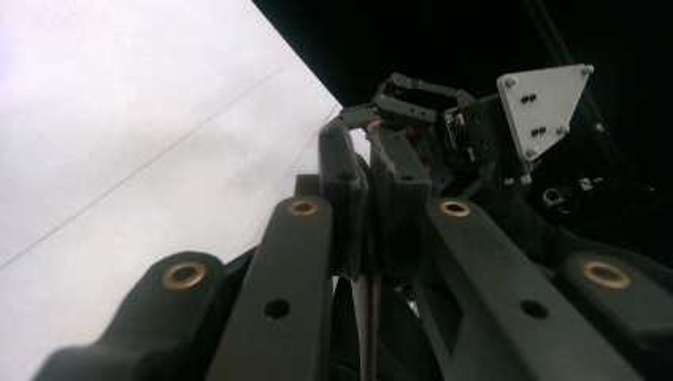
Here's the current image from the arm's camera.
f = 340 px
Input: Tell me the distance from the viewpoint to pixel x=113, y=197. Give it in cm.
Output: 22.6 centimeters from the camera.
Input: Find which of pixel x=440, y=272 and pixel x=194, y=73 lies farther from the camera.
Output: Pixel x=194, y=73 is the more distant one.
Input: Which has the larger depth value, pixel x=416, y=256 or pixel x=176, y=135?
Output: Farther: pixel x=176, y=135
Input: Quick one: depth of pixel x=438, y=269 (cm)?
Output: 7.5 centimeters.
Input: What depth does the camera see pixel x=230, y=165 at (cm)?
Output: Its depth is about 31.7 centimeters.
